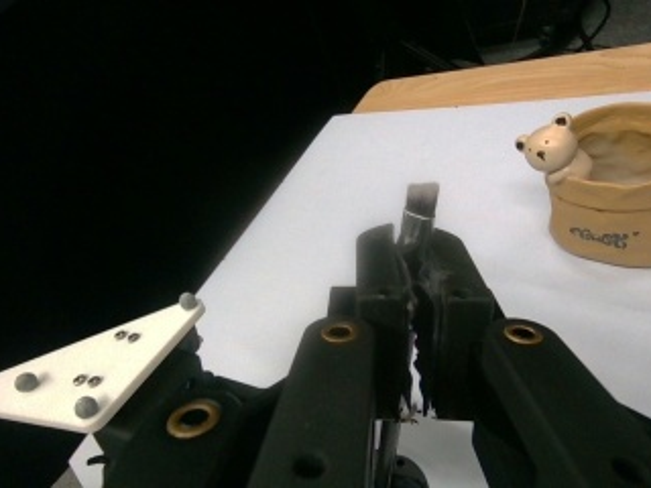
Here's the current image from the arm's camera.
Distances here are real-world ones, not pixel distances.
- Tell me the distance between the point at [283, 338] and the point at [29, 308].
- The distance is about 54.1 centimetres.
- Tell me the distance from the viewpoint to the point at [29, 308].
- Maybe 72.9 centimetres.
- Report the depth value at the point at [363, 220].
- It's roughly 43.5 centimetres from the lens.
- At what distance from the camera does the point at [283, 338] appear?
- Approximately 39.6 centimetres.
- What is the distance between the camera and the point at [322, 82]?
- The depth is 136.2 centimetres.
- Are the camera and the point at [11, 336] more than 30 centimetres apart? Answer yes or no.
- yes
